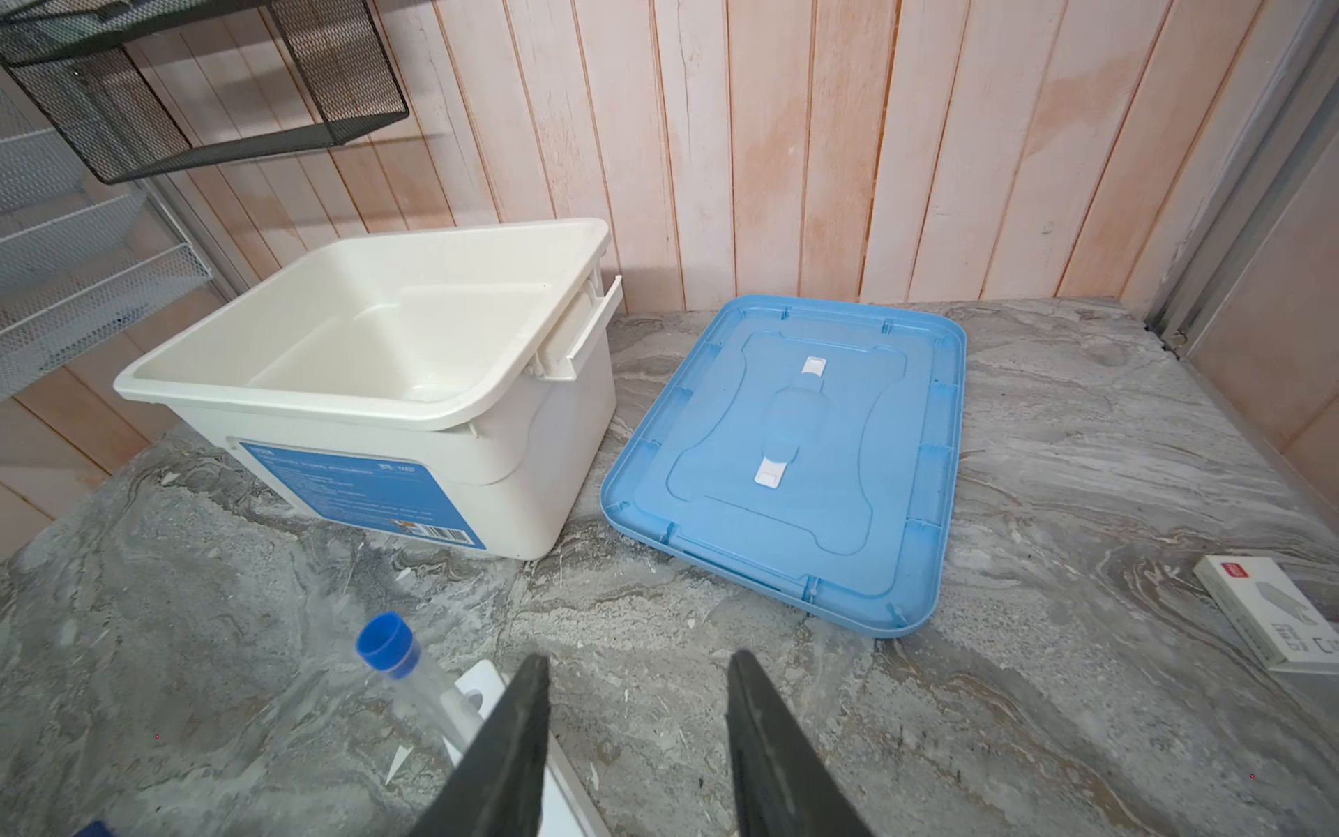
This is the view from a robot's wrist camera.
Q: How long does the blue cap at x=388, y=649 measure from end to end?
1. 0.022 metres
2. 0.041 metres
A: 1
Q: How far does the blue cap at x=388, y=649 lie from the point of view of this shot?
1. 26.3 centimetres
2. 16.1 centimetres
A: 2
